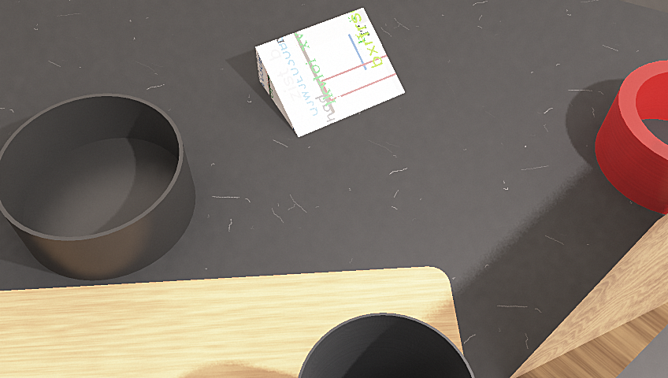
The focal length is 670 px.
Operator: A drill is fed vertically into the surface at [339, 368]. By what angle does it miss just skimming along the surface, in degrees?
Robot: 1
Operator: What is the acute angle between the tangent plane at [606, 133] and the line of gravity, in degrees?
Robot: 0
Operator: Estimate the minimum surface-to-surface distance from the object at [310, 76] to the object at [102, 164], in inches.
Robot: 3.2
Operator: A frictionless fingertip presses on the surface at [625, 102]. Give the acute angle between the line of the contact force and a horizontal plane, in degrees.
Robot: 90
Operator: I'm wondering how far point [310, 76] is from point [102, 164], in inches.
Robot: 6.3
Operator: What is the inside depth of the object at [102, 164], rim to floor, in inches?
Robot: 1.7
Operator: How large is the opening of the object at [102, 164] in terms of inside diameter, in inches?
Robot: 4.3
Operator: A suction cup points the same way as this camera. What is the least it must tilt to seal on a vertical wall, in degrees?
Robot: 54
